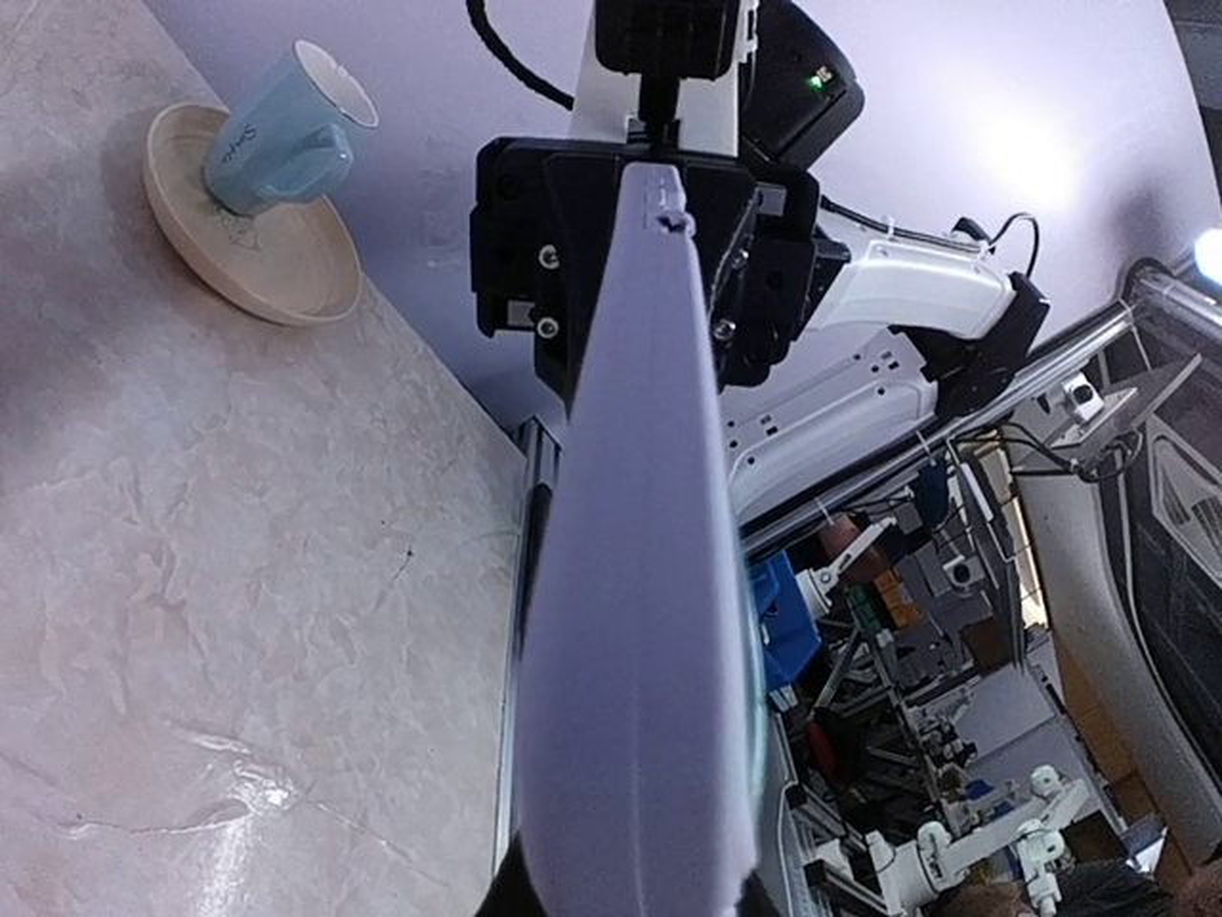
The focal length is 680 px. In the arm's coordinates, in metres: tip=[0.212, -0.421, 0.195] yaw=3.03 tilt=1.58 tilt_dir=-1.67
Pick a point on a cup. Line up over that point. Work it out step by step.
Cup: at (281, 151)
Spot straight below the gripper: below the image
Error right in the image ~ -0.208 m
Error up in the image ~ 0.344 m
Image right, in the arm's axes = (cos(yaw), sin(yaw)) = (cos(3.03), sin(3.03)) = (-0.994, 0.111)
Image up, in the arm's axes = (-sin(yaw), cos(yaw)) = (-0.111, -0.994)
Move = error right * image right + error up * image up = -0.208 * (-0.994, 0.111) + 0.344 * (-0.111, -0.994) = (0.169, -0.365) m
Goal = tip + move = (0.212, -0.421) + (0.169, -0.365) = (0.381, -0.786) m
Distance to move = sqrt(0.169**2 + (-0.365)**2) = 0.402 m
Lined up before the move (within 0.02 m)? 0.402 >= 0.02, so no
